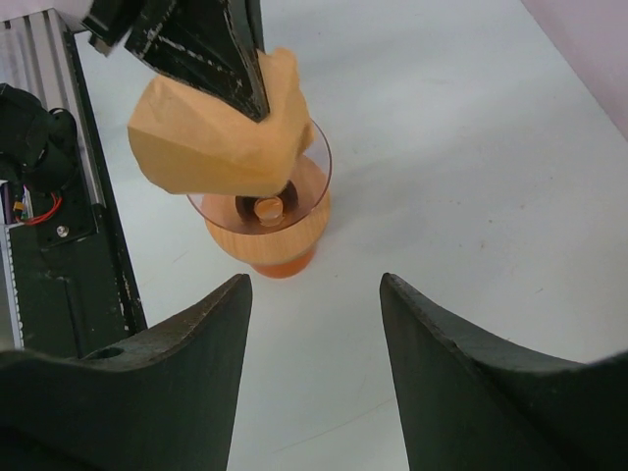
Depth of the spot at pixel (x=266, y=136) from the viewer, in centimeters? Roughly 23.7 cm.
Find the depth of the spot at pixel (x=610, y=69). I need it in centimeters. Roughly 53.8 cm.
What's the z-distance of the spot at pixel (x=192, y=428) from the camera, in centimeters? Roughly 8.2 cm.
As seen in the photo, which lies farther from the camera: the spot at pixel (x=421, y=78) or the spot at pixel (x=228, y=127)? The spot at pixel (x=421, y=78).
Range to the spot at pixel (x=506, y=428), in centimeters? Roughly 5.7 cm.
